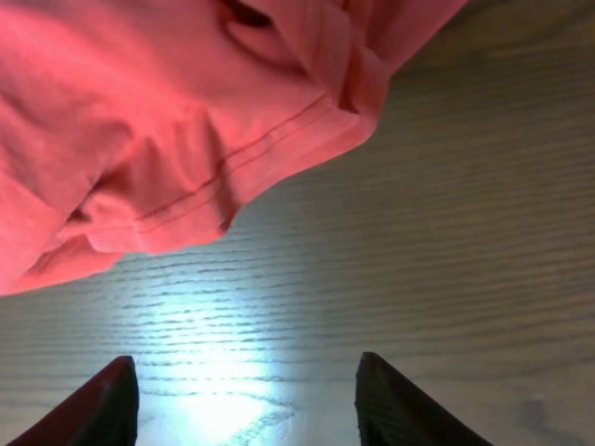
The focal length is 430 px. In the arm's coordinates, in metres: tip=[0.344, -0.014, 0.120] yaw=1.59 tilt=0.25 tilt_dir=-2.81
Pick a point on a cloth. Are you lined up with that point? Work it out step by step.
Cloth: pixel (63, 131)
Going straight down, the gripper lands at: (265, 251)
Gap right in the picture: about -0.091 m
Gap up in the picture: about 0.062 m
Picture right, in the arm's axes = (cos(yaw), sin(yaw)) = (cos(1.59), sin(1.59)) = (-0.019, 1.000)
Picture up, in the arm's axes = (-sin(yaw), cos(yaw)) = (-1.000, -0.019)
Move = gap right * picture right + gap up * picture up = -0.091 * (-0.019, 1.000) + 0.062 * (-1.000, -0.019) = (-0.060, -0.092) m
Goal = tip + move = (0.344, -0.014) + (-0.060, -0.092) = (0.284, -0.106) m
Distance to move = sqrt((-0.060)^2 + (-0.092)^2) = 0.110 m
Lined up (within 0.02 m)? 0.110 >= 0.02, so no
